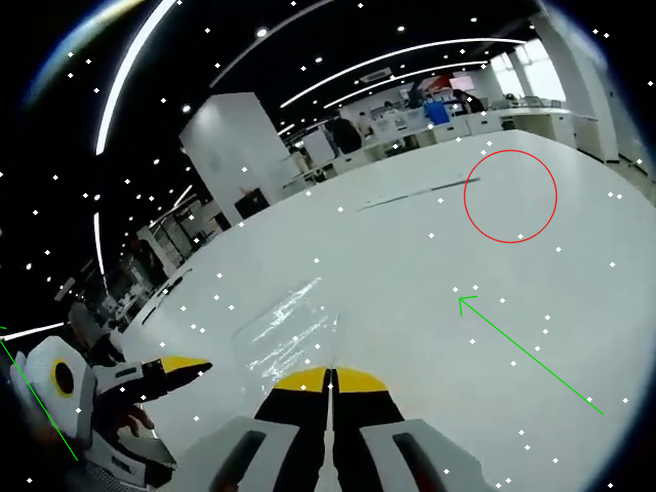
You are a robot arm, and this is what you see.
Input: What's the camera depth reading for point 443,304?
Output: Depth: 0.6 feet.
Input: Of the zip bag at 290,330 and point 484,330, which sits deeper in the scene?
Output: The farther one is the zip bag at 290,330.
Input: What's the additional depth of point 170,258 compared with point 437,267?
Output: Roughly 15.0 feet.
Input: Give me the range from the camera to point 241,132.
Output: The camera is 7.3 feet from point 241,132.
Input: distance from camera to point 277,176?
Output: It's about 8.6 feet away.
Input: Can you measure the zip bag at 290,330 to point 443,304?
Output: Roughly 0.6 feet in a straight line.
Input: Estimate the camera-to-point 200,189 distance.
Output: Roughly 9.3 feet.
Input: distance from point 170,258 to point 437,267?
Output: ~20.9 feet
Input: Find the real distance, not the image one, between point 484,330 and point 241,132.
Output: Close to 9.7 feet.
